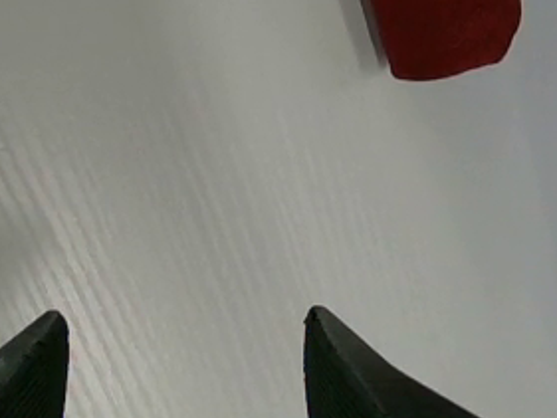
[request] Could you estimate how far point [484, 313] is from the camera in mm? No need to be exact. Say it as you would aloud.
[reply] Three hundred fourteen millimetres
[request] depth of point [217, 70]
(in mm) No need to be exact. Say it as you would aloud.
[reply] Two hundred forty-three millimetres
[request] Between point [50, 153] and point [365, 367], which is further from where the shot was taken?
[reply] Point [50, 153]
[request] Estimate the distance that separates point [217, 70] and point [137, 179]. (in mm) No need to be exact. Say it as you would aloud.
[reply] Forty-three millimetres
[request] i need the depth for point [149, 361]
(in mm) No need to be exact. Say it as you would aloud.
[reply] Two hundred thirty-six millimetres
